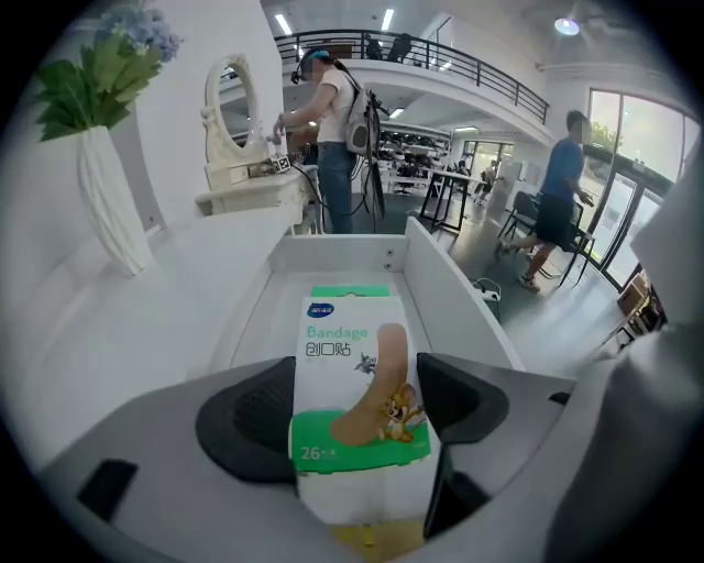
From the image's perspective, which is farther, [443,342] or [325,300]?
[443,342]

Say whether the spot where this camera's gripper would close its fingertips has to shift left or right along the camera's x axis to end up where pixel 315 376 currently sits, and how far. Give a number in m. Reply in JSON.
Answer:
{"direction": "left", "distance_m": 0.028}

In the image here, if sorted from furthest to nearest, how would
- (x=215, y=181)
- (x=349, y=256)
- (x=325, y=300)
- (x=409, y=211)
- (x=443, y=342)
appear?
(x=409, y=211)
(x=215, y=181)
(x=349, y=256)
(x=443, y=342)
(x=325, y=300)

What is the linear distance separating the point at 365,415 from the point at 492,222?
392.9 cm

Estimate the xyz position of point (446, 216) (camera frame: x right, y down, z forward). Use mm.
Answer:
(1448, -976, 2317)

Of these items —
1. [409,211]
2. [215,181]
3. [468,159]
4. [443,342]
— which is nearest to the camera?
[443,342]

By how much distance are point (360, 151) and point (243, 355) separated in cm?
103.4

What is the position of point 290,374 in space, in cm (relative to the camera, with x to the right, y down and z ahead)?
(-3.1, 4.8, 7.4)

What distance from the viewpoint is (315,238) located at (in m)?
0.300

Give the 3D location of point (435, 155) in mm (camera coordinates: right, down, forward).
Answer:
(1920, -2892, 3158)

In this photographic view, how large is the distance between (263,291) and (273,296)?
2.5 cm

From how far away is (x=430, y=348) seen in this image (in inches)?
8.23

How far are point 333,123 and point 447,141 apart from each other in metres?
4.009

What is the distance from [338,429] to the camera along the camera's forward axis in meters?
0.066

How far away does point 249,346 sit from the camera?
205 mm

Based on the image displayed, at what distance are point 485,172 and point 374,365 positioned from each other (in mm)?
5552

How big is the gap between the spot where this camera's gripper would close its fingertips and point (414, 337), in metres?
0.144

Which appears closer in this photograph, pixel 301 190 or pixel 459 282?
pixel 459 282

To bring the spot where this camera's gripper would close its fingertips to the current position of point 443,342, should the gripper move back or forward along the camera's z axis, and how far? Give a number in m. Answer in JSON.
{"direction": "forward", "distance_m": 0.069}

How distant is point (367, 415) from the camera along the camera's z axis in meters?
0.071

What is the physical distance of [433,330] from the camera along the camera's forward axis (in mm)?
207

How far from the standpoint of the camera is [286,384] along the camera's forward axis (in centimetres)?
6.8

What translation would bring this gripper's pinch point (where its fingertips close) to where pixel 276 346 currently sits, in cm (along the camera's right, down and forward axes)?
(-11.5, 4.3, 10.1)

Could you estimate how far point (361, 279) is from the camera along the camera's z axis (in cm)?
32.1

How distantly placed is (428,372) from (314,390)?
0.058m

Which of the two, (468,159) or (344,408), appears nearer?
(344,408)

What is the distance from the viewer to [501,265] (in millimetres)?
1504
